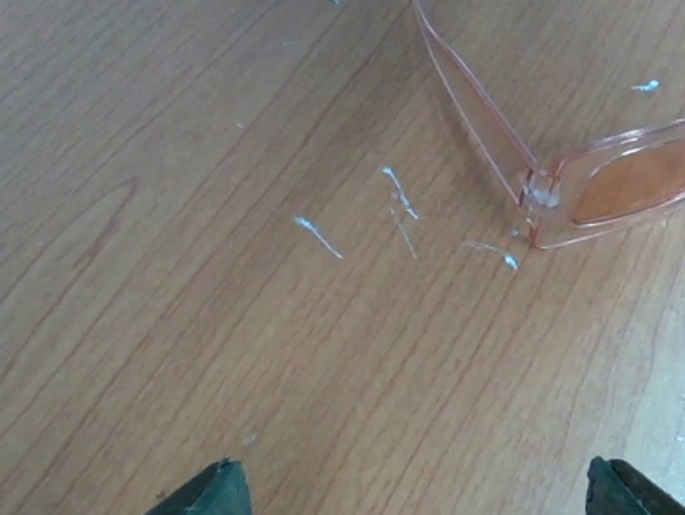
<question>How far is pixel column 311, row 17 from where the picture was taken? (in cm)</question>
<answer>The camera is 22.9 cm from pixel column 311, row 17.</answer>
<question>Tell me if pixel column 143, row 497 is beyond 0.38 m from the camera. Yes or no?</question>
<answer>No.</answer>
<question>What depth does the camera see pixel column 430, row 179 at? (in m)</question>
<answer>Maybe 0.205 m.</answer>
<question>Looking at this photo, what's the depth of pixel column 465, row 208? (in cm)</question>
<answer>Looks like 20.1 cm.</answer>
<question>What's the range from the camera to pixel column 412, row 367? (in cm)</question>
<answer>Pixel column 412, row 367 sits about 18.2 cm away.</answer>
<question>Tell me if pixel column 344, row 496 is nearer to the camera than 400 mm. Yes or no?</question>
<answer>Yes.</answer>
